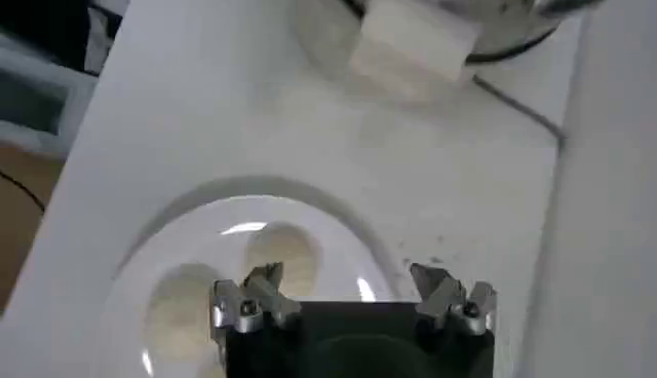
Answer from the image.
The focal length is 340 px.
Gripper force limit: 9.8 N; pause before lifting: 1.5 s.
(1) Tell me which of the surface at x=75, y=85 and the surface at x=469, y=240 is more distant from the lens.
Solution: surface at x=75, y=85
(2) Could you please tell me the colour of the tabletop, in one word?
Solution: White
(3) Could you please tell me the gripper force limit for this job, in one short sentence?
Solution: The gripper force limit is 9.8 N.
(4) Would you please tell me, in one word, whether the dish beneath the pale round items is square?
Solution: Round
(5) Tell which is farther away: the surface at x=467, y=33 or the plate seen at x=339, y=231.
Solution: plate seen at x=339, y=231
(6) how far apart the plate seen at x=339, y=231 and the surface at x=53, y=131
In millimetres, please.
Solution: 840
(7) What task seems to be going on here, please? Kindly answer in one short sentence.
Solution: The gripper seems to be handling the round, pale food items near it.
